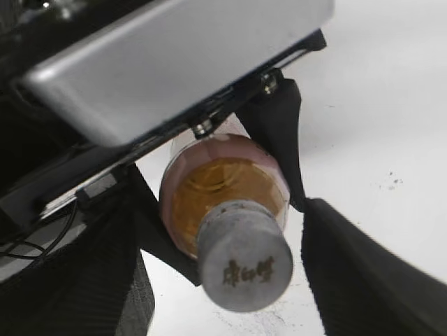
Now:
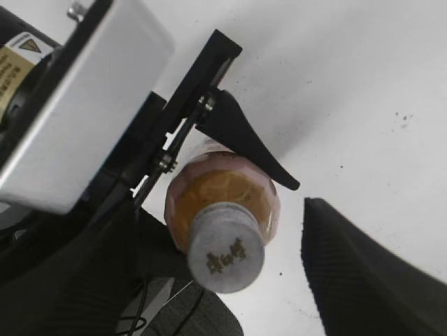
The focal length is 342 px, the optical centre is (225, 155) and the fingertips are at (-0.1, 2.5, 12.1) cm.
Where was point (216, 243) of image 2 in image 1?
[247, 252]
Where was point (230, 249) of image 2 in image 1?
[257, 265]
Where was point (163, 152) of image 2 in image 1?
[206, 117]
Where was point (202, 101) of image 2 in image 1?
[265, 80]
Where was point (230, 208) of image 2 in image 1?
[267, 216]
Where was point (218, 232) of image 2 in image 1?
[254, 241]
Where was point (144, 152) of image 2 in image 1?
[196, 110]
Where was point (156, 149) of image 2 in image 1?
[202, 111]
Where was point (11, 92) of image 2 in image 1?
out of view
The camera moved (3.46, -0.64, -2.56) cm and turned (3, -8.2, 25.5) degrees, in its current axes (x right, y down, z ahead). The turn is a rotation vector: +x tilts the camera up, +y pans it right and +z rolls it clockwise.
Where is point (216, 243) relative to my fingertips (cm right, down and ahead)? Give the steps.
In image 1: (247, 252)
Lens distortion: small
Corrected for the turn = (247, 252) rotated by (-3, 8.2, -25.5) degrees = (342, 243)
Shift in x = 342 - 216 = 126 px
Pixels from centre = 342 - 225 = 117 px
Depth = (focal length * move right - pixels from centre * move ahead) / shift = (342 * 3.46 - 117 * (-2.56)) / 126 = (1183.32 - (-299.52)) / 126 = 1482.84 / 126 = 11.8 cm
Right of the camera = (x - centre x) * depth / focal length = (216 - 225) * 11.8 / 342 = -0.3 cm
Down from the camera = (y - centre y) * depth / focal length = (243 - 155) * 11.8 / 342 = 3.0 cm
Offset = (right, down, depth) - fingertips = (-0.3, 3.0, 11.8) - (-0.1, 2.5, 12.1) = (-0.2, 0.5, -0.3) cm
Would the fingertips close on that exact spot? yes
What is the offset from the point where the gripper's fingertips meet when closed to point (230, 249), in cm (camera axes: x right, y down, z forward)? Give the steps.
In image 1: (257, 265)
Lens distortion: small
Corrected for the turn = (257, 265) rotated by (-3, 8.2, -25.5) degrees = (358, 252)
Shift in x = 358 - 230 = 128 px
Pixels from centre = 358 - 225 = 133 px
Depth = (focal length * move right - pixels from centre * move ahead) / shift = (342 * 3.46 - 133 * (-2.56)) / 128 = (1183.32 - (-340.48)) / 128 = 1523.8 / 128 = 11.9 cm
Right of the camera = (x - centre x) * depth / focal length = (230 - 225) * 11.9 / 342 = 0.2 cm
Down from the camera = (y - centre y) * depth / focal length = (249 - 155) * 11.9 / 342 = 3.3 cm
Offset = (right, down, depth) - fingertips = (0.2, 3.3, 11.9) - (-0.1, 2.5, 12.1) = (0.3, 0.8, -0.2) cm
Would the fingertips close on that exact spot? yes
